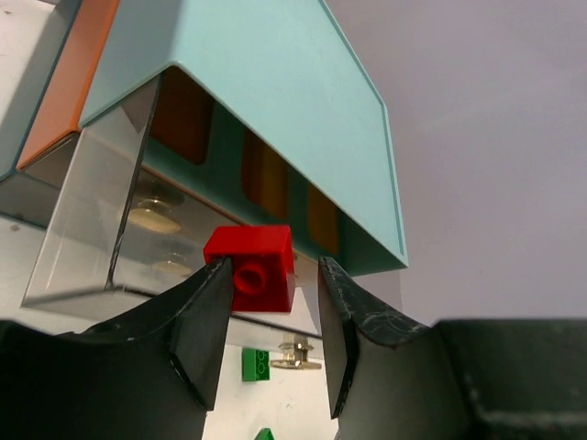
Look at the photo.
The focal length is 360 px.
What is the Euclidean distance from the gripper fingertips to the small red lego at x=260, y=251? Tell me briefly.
From the fingertips, the distance to the small red lego at x=260, y=251 comes to 0.012 meters.

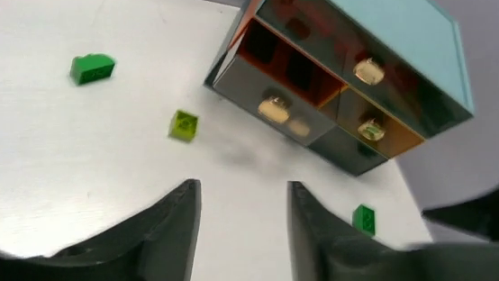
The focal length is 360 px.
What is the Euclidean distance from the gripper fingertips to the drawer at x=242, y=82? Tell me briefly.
From the fingertips, the distance to the drawer at x=242, y=82 comes to 0.408 meters.

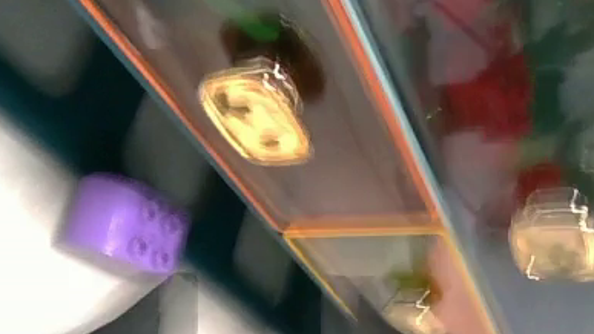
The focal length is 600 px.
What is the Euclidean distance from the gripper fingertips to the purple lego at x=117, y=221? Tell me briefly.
From the fingertips, the distance to the purple lego at x=117, y=221 comes to 0.130 meters.

